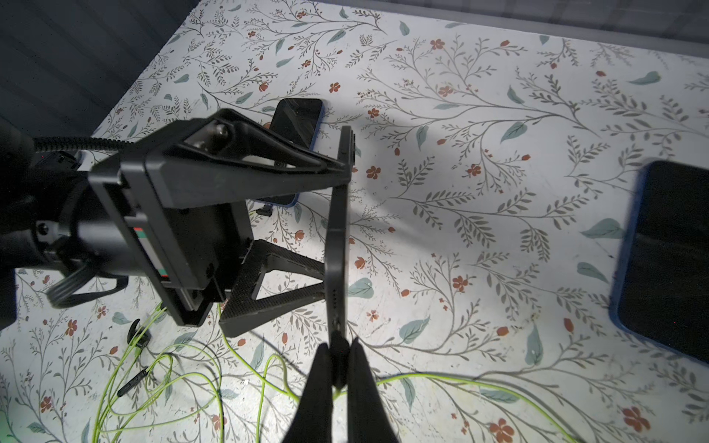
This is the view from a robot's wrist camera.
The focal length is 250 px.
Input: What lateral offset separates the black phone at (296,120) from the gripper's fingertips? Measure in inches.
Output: Left by 2.5 in
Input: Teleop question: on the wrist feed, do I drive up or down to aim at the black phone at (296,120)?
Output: Up
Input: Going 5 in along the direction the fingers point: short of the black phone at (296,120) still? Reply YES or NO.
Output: YES
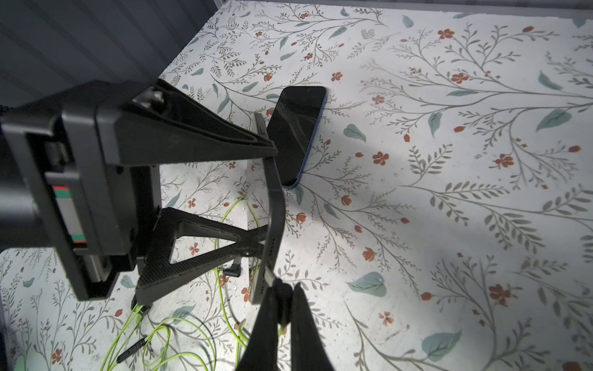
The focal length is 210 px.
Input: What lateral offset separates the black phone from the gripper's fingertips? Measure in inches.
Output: Right by 0.7 in
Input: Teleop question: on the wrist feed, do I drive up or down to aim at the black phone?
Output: Up
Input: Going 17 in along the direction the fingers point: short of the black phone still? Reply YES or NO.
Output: NO
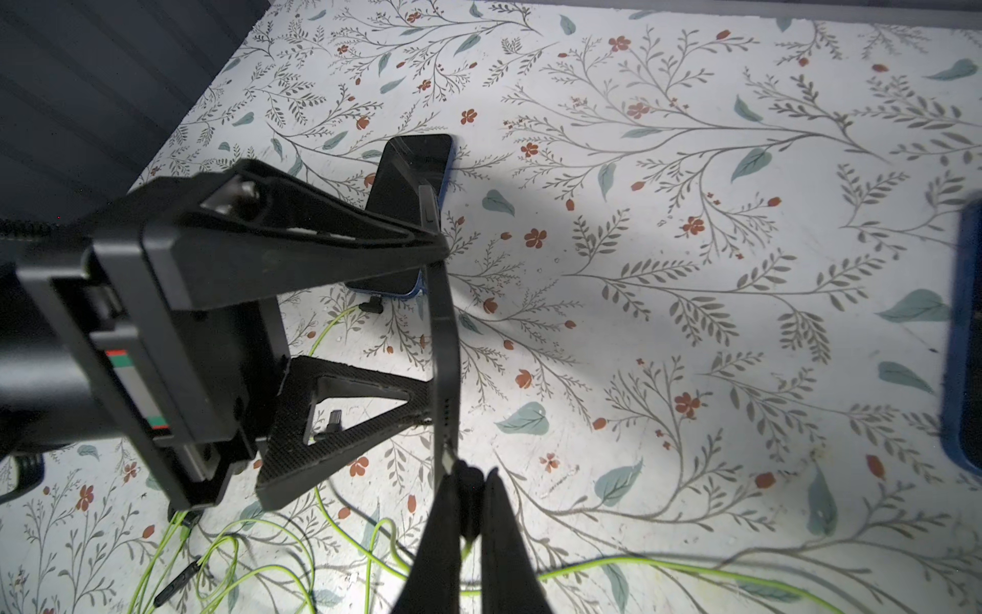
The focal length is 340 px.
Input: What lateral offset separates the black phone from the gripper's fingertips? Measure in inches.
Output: Left by 2.2 in
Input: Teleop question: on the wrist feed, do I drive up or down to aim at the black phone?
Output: Up
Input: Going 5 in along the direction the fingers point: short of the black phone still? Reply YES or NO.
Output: YES
